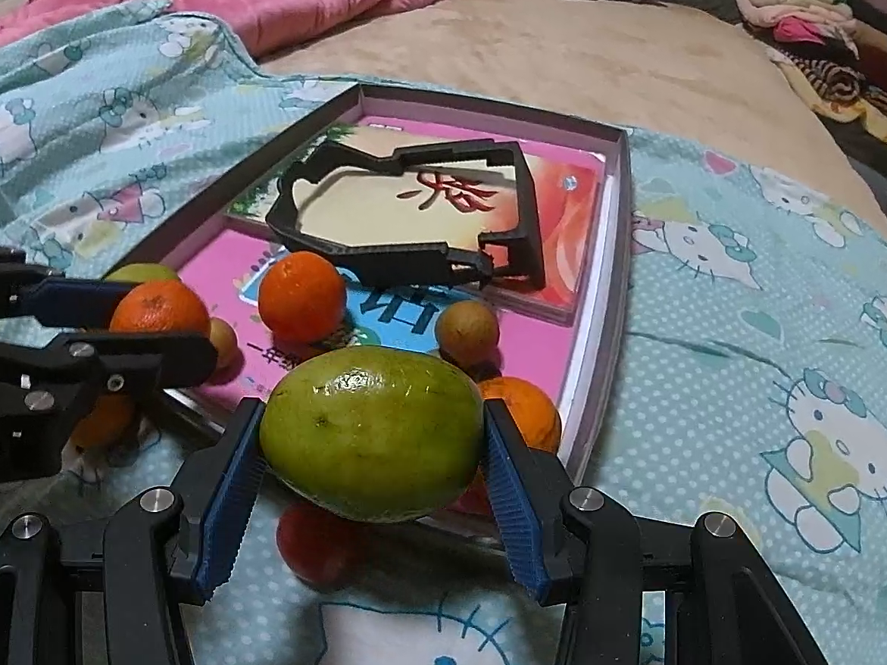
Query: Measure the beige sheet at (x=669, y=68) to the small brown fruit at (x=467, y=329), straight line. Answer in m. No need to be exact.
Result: Estimated: 0.64m.
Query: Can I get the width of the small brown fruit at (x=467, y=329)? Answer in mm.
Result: roughly 26mm
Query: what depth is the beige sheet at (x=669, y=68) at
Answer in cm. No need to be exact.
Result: Around 55cm.
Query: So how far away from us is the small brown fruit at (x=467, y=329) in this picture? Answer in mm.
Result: I'd say 185mm.
